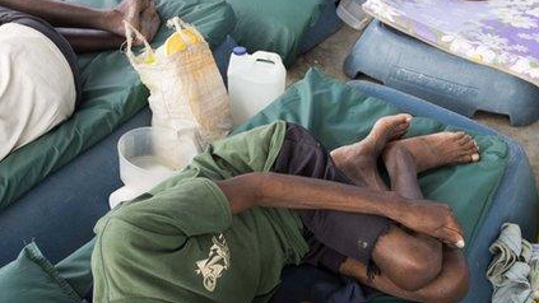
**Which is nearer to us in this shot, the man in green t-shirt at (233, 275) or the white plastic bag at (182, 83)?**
The man in green t-shirt is closer to the camera.

